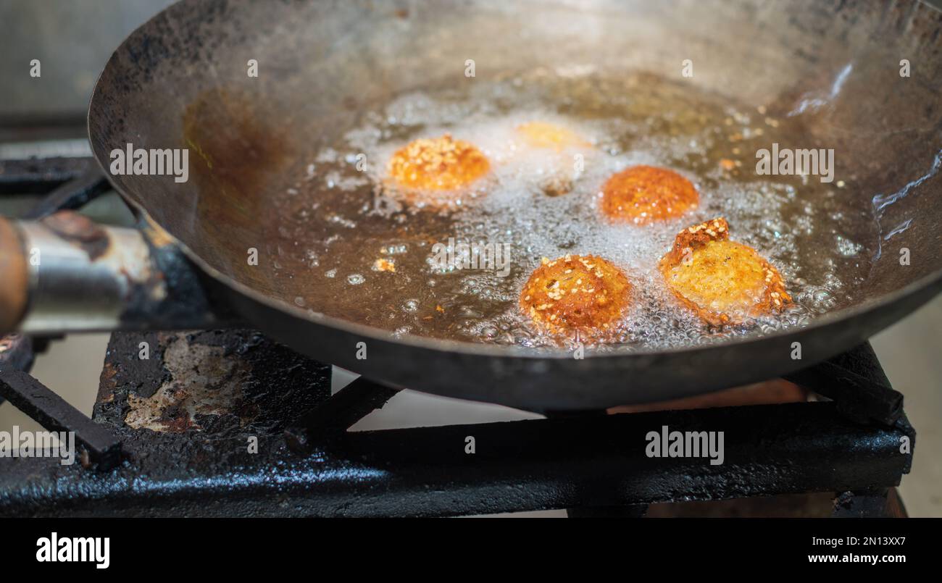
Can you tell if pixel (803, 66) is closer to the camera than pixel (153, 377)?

No

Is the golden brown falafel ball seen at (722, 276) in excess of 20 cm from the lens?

Yes

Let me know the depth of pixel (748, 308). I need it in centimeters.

46.4

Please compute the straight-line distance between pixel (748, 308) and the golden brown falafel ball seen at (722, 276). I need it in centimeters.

1.6

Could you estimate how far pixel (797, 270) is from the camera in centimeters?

49.1

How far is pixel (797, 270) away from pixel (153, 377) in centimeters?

27.3

